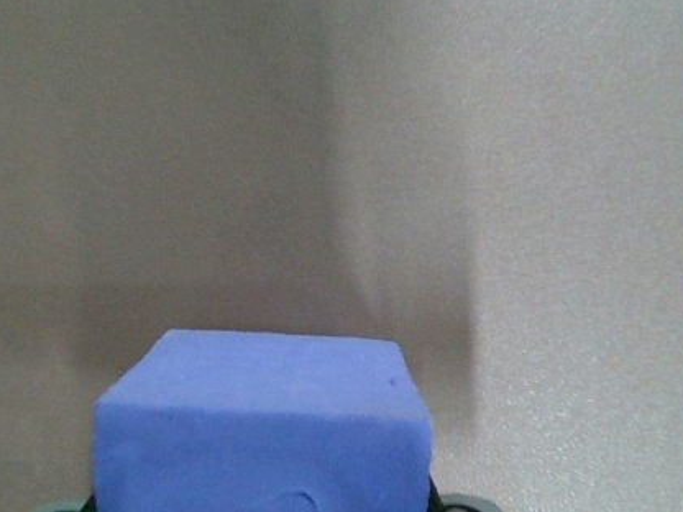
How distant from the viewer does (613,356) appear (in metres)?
0.165

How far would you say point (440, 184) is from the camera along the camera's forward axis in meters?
0.165

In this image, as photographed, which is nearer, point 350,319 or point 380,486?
point 380,486

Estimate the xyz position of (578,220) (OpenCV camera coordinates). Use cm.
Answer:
(6.0, -0.9, 16.3)

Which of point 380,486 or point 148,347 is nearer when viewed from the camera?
point 380,486

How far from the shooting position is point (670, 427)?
0.165m

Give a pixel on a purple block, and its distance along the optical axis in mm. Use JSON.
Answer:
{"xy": [260, 471], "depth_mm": 112}

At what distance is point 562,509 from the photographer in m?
0.168

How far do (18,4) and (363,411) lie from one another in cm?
14.6

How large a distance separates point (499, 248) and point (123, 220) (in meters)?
0.100

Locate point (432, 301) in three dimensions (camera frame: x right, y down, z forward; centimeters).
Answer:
(2.3, 1.2, 16.7)

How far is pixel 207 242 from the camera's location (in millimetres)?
169

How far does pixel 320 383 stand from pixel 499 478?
0.072 metres

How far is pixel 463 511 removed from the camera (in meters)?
0.118

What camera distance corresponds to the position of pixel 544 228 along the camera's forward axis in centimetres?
16.4

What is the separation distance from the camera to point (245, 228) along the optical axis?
168 millimetres

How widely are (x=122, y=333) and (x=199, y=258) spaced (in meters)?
0.030

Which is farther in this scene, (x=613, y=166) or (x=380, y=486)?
(x=613, y=166)
